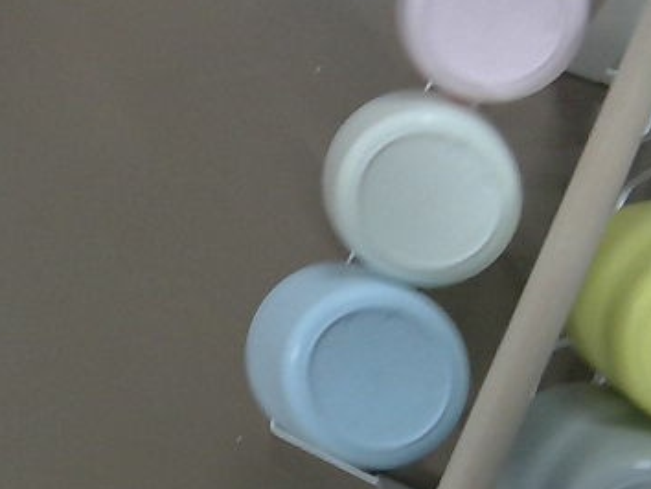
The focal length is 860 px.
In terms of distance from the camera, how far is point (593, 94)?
0.431m

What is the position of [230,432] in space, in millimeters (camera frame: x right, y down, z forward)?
(-46, 91, 413)

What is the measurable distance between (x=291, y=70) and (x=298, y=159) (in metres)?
0.047

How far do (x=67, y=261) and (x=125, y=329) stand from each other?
4.7 centimetres

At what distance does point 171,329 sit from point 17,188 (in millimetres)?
110

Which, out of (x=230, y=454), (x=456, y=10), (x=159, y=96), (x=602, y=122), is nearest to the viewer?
(x=602, y=122)

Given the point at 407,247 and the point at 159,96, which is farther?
the point at 159,96

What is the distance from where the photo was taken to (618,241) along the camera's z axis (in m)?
0.300

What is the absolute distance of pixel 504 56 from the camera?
0.279 meters

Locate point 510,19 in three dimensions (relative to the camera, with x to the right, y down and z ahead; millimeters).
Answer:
(59, -72, 276)

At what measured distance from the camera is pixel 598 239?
25.0cm

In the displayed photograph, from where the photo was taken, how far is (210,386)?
1.366 ft

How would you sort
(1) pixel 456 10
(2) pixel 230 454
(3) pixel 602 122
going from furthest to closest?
(2) pixel 230 454 > (1) pixel 456 10 > (3) pixel 602 122

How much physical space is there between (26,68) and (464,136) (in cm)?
27.6

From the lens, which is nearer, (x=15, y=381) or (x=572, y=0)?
(x=572, y=0)

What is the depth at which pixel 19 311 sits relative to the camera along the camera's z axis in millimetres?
425

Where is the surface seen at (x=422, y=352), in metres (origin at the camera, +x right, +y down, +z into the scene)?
(0.029, 0.032, 0.259)

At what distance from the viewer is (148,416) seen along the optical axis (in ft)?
1.362

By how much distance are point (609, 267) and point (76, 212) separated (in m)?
0.265

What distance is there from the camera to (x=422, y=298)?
263mm

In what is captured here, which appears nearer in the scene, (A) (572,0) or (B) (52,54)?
(A) (572,0)

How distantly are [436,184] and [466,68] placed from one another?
43mm

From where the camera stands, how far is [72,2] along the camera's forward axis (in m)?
0.450
